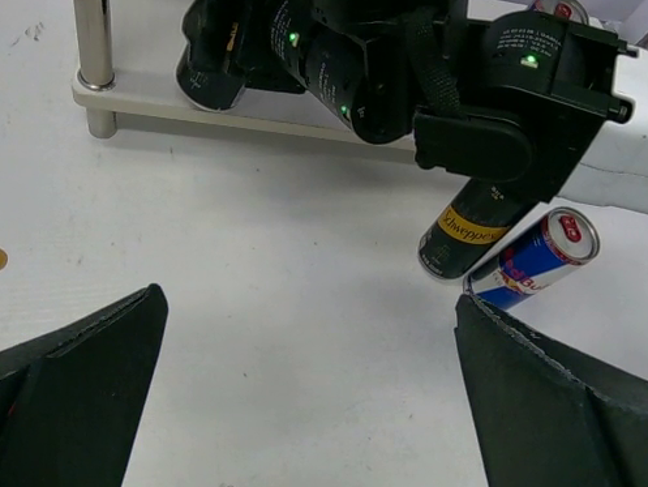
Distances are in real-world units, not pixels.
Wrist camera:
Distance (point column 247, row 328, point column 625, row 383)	14.7 inches
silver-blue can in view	yes
